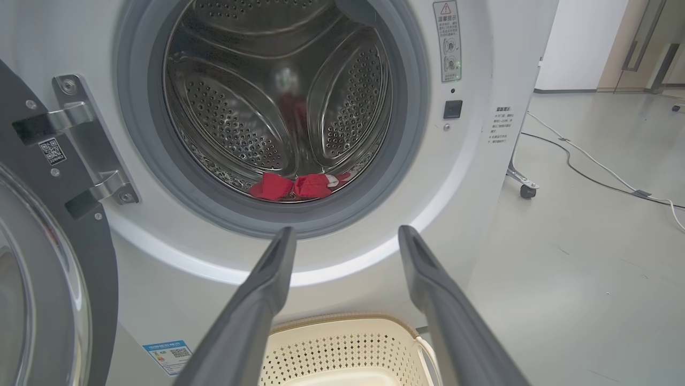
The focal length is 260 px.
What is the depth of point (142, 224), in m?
0.299
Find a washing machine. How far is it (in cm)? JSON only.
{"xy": [158, 94], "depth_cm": 25.1}
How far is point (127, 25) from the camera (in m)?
0.211
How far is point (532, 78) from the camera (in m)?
0.279
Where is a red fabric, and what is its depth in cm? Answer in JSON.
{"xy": [272, 188], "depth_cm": 37.3}
